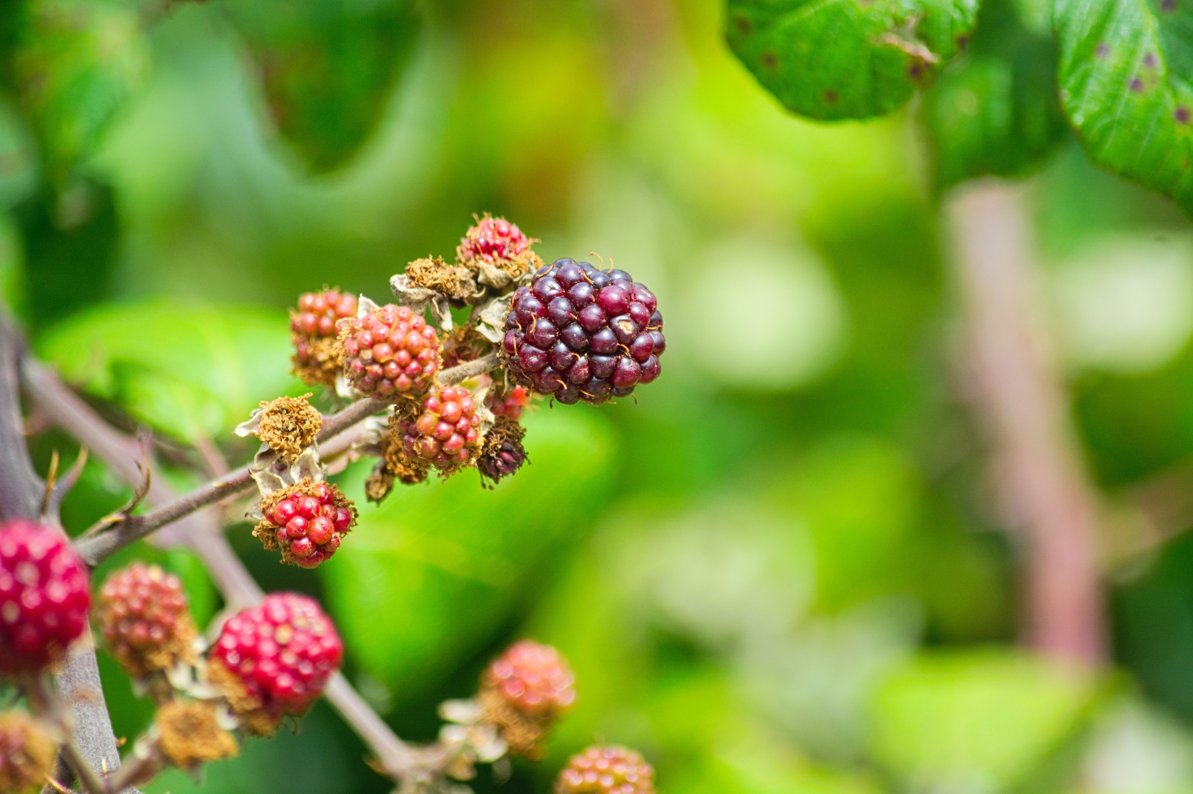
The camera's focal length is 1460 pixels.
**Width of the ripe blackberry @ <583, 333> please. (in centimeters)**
1.9

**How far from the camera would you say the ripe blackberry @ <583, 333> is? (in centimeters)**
17.0

